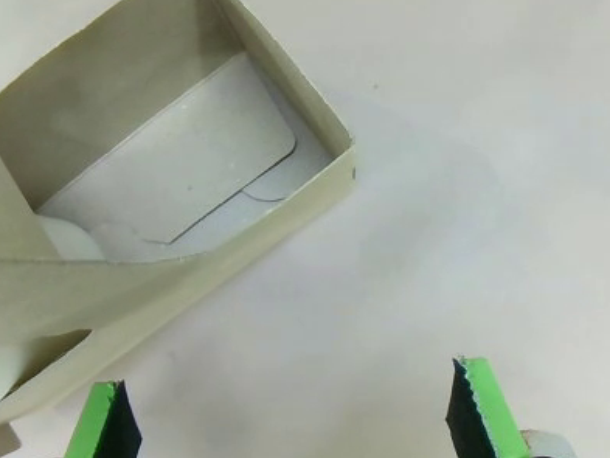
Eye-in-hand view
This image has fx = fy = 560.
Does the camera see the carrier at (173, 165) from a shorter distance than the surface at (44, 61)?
no
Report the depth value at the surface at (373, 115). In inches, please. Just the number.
9.6
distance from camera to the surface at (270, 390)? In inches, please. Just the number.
9.4
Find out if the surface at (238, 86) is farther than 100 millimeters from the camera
yes
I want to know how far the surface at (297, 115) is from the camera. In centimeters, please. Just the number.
24.7
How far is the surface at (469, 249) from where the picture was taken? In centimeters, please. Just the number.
23.4
